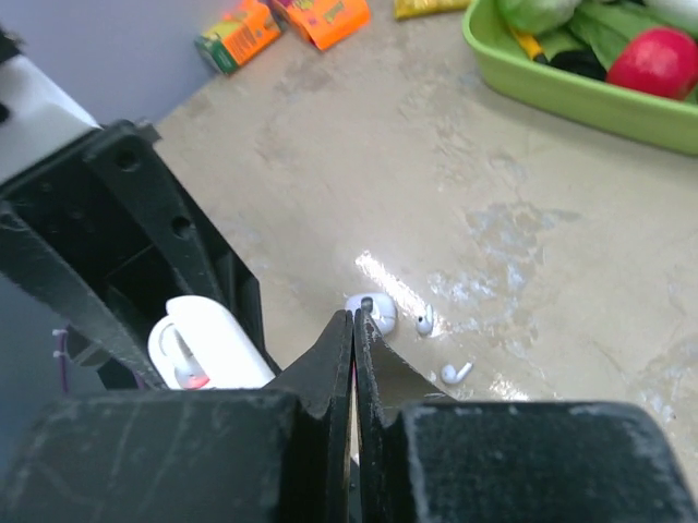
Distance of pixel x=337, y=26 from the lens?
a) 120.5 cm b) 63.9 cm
b)

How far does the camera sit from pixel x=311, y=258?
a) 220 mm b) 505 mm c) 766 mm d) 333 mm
b)

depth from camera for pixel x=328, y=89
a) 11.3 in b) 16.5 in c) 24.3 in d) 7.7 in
c)

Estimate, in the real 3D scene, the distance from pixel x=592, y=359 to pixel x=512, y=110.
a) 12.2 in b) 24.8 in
a)

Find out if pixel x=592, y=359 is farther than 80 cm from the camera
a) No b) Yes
a)

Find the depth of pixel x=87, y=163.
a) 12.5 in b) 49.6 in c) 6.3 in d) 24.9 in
c)

